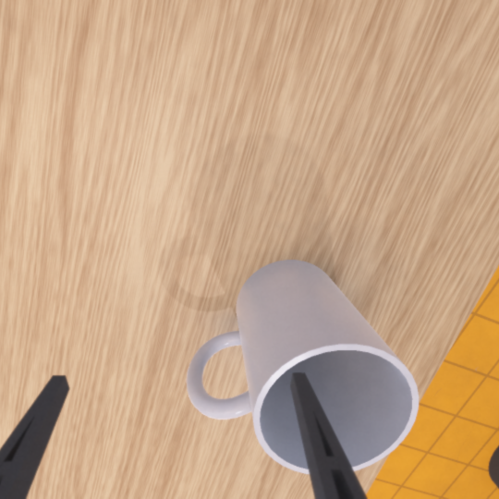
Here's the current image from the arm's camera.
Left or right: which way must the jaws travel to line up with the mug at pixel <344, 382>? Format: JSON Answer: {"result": "right"}
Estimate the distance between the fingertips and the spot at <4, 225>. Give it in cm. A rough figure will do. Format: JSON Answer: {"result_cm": 19}
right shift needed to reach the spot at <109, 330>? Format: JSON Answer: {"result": false}
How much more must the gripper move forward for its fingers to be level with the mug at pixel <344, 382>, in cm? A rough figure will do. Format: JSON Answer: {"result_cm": 7}
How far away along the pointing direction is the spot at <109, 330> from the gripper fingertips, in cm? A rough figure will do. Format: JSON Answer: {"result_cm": 12}
